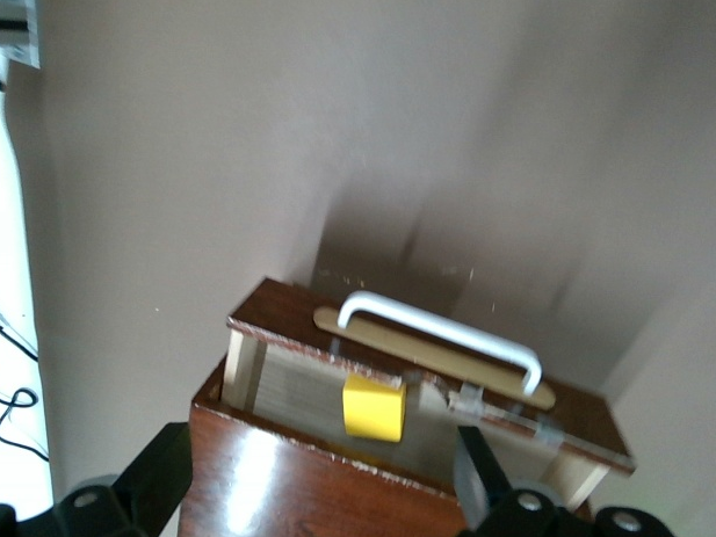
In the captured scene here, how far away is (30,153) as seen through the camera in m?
0.545

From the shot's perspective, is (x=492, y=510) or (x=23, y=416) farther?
(x=23, y=416)

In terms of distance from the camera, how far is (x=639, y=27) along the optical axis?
1.202ft

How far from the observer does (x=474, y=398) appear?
0.338m

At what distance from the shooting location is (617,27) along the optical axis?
37.0cm

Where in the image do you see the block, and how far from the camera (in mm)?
(371, 408), 379 mm

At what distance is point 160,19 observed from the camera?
17.41 inches

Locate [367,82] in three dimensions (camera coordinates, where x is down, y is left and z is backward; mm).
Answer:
(-177, -9, -428)

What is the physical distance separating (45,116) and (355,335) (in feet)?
1.493

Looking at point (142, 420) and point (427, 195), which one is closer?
point (427, 195)

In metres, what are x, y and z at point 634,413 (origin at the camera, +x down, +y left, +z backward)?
(0.170, -0.324, -0.521)

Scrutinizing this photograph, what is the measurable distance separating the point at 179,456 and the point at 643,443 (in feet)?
1.915

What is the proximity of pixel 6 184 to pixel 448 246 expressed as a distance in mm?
553

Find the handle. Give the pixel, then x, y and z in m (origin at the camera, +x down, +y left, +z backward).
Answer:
[447,334], at (0.052, -0.070, -0.354)

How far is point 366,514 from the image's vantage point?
0.394 meters

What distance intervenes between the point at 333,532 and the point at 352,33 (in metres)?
0.464

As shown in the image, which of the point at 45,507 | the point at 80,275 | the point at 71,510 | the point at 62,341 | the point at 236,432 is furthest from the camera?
the point at 45,507

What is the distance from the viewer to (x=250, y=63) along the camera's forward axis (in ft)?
1.452

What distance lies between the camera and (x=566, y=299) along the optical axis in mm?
479
